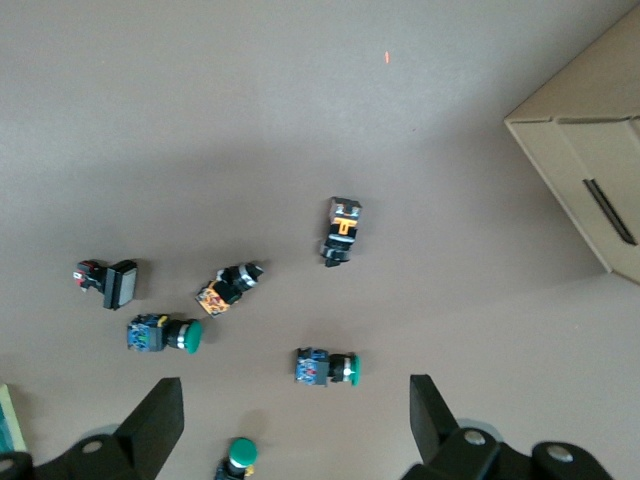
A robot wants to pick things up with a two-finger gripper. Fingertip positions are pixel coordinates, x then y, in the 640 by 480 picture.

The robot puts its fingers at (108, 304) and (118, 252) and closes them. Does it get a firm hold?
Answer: Yes

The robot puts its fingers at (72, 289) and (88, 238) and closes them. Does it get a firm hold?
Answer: No

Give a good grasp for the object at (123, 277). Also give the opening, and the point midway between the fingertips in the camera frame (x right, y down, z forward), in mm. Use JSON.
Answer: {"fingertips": [[75, 257], [137, 301]], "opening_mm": 84, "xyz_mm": [-249, 44, 445]}

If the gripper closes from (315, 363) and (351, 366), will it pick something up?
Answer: No

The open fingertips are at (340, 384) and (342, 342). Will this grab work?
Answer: Yes

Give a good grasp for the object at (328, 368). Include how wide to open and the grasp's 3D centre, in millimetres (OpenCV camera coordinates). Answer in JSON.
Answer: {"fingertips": [[291, 357], [360, 368]], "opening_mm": 90, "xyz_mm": [5, 154, 490]}

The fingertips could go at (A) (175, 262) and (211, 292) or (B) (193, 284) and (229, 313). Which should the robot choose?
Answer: B

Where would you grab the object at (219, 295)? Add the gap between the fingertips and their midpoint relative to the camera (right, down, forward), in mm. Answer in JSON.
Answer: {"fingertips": [[212, 264], [249, 298]], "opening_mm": 60, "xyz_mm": [-107, 47, 455]}

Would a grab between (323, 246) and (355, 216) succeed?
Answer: No

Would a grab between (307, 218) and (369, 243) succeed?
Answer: Yes

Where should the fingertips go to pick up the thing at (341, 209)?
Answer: [[317, 227], [360, 236]]

